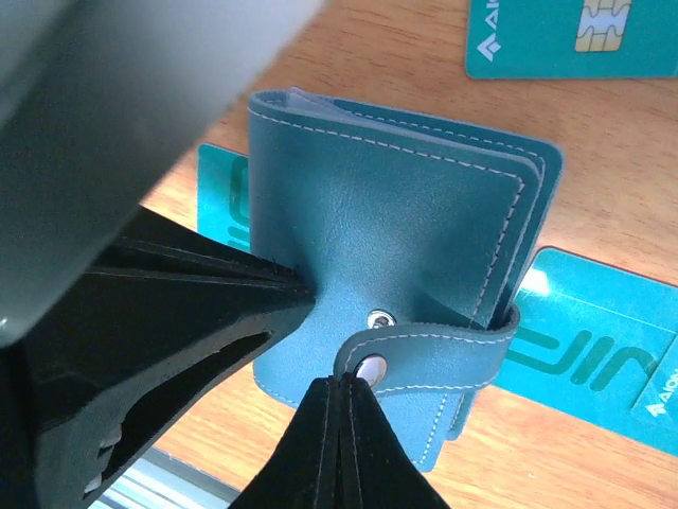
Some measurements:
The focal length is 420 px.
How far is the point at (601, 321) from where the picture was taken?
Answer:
115 millimetres
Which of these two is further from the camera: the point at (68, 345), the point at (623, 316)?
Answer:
The point at (623, 316)
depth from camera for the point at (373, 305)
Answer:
113 millimetres
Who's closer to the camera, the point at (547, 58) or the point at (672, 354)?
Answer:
The point at (547, 58)
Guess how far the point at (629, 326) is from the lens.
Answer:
113 millimetres
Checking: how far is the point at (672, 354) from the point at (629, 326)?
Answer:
13 millimetres
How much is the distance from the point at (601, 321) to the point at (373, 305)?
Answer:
64 millimetres
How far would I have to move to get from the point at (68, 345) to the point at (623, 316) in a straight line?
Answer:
128 millimetres
